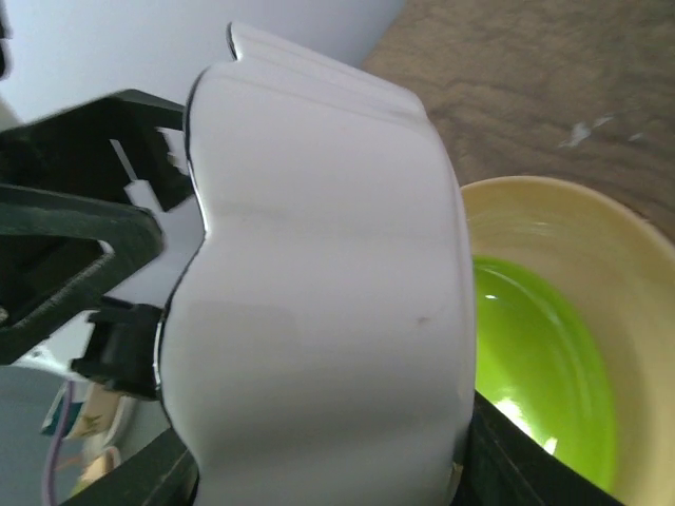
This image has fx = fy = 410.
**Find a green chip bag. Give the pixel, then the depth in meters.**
This image doesn't seem to have a green chip bag in it.

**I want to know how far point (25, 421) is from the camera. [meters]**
roughly 2.802 metres

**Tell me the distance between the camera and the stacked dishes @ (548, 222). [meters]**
roughly 0.192 metres

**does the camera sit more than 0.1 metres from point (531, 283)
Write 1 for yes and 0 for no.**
1

